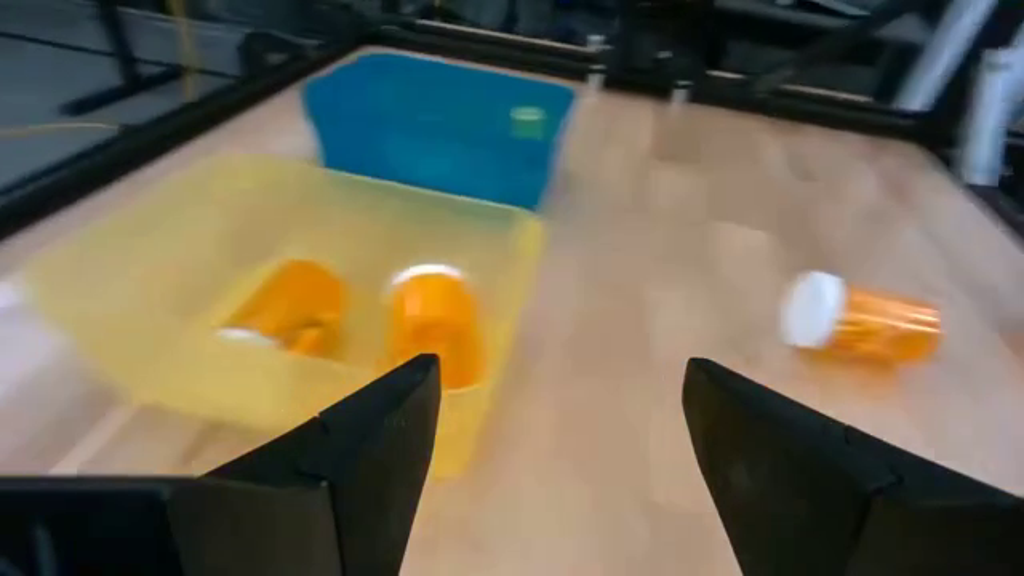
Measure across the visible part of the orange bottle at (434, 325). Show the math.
Actual size ≈ 3.8 cm
Opposite edges: (391, 323), (477, 328)
Size in the image = √((477 - 391)² + (328 - 323)²) = 86 px
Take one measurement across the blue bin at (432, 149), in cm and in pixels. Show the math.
Actual size ≈ 18.6 cm
Opposite edges: (305, 100), (556, 149)
Size in the image = √((556 - 305)² + (149 - 100)²) = 256 px
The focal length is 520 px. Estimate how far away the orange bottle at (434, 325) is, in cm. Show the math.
Distance = focal length · actual size / size in the image = 520 · 3.8 / 86 = 23.0 cm
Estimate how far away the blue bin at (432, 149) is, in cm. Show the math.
Distance = focal length · actual size / size in the image = 520 · 18.6 / 256 = 37.8 cm
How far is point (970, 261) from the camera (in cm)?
42.9
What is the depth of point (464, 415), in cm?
18.2
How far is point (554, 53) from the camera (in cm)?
73.4
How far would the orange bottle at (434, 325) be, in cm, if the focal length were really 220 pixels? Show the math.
Distance = focal length · actual size / size in the image = 220 · 3.8 / 86 = 9.7 cm
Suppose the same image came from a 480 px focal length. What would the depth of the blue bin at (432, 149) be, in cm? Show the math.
Distance = focal length · actual size / size in the image = 480 · 18.6 / 256 = 34.9 cm
